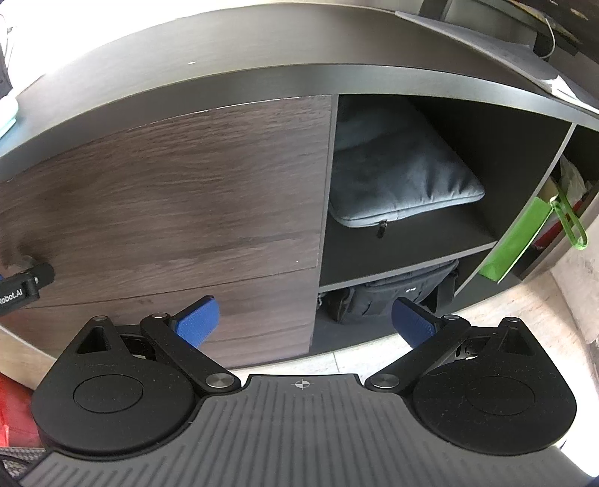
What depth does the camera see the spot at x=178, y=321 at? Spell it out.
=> Nine centimetres
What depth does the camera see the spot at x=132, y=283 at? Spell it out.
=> Twenty-two centimetres
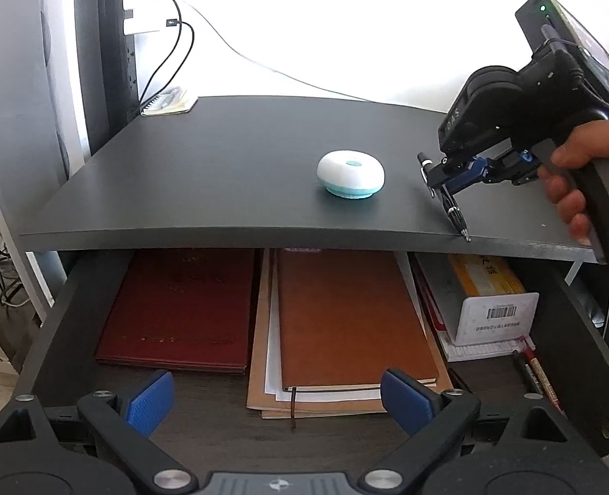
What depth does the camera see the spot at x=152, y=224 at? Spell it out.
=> Twenty-five centimetres
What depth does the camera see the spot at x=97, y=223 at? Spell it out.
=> Twenty-five centimetres
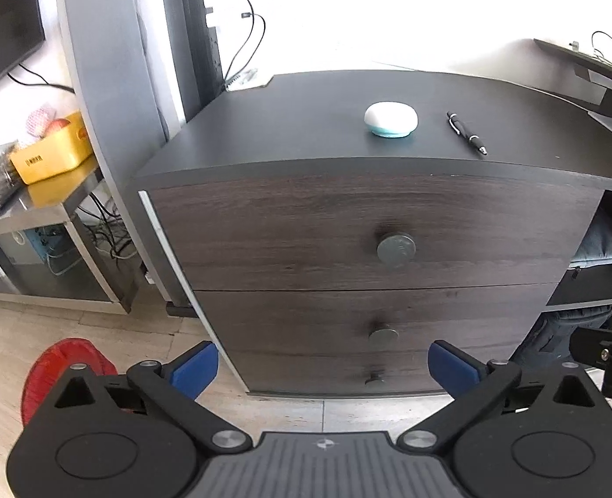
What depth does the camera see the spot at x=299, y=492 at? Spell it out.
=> Four centimetres
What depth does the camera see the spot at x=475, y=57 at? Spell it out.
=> Fifty-seven centimetres
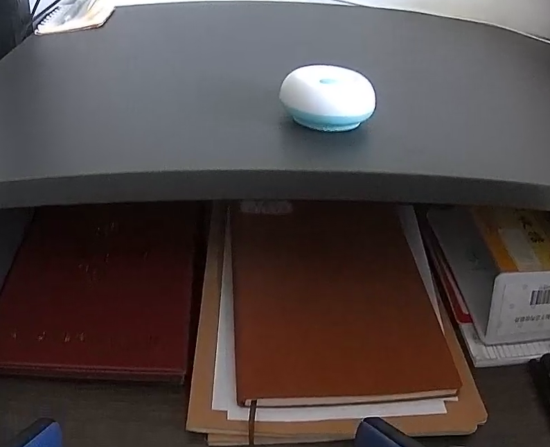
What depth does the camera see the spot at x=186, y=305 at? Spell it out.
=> Thirty-six centimetres
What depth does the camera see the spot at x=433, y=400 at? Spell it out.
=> Thirty-one centimetres
